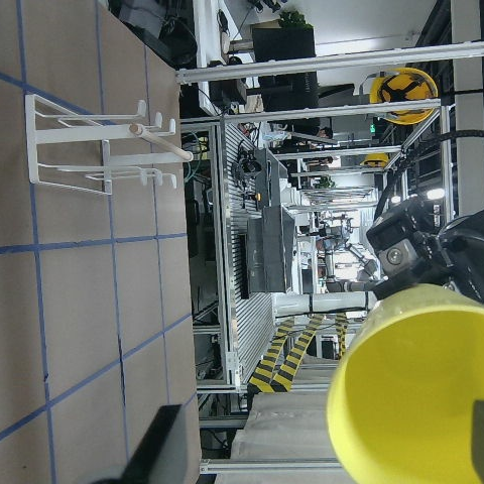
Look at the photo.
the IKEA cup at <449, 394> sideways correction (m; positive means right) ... 0.059
